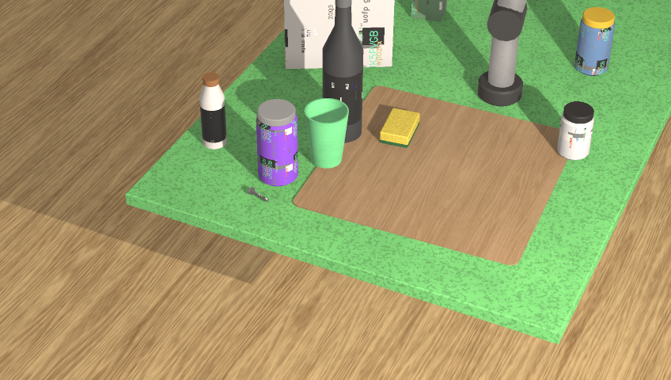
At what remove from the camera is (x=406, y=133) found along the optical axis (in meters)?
2.541

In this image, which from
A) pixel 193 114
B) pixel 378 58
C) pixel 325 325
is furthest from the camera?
pixel 193 114

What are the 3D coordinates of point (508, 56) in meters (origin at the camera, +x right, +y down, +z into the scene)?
(0.337, -0.260, 2.608)

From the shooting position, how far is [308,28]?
2704mm

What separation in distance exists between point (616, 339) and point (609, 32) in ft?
3.416

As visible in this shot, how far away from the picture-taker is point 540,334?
2184mm

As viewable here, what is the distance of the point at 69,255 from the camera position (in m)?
3.681

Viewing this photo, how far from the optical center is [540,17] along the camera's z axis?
9.612 ft

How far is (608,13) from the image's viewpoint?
2697 mm

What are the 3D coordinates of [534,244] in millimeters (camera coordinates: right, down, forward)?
(347, 95, 2336)

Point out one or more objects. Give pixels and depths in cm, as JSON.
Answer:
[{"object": "jar", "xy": [277, 142], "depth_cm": 238.9}, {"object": "cup", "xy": [326, 131], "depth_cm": 243.1}]

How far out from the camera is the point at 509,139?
2.571 metres

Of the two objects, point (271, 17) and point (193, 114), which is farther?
point (271, 17)

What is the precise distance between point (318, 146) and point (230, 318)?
1.136 metres

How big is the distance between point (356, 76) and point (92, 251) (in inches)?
57.53

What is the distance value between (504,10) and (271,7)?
2272 mm

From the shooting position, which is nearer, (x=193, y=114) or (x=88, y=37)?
(x=193, y=114)

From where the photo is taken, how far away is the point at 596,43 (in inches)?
106.08
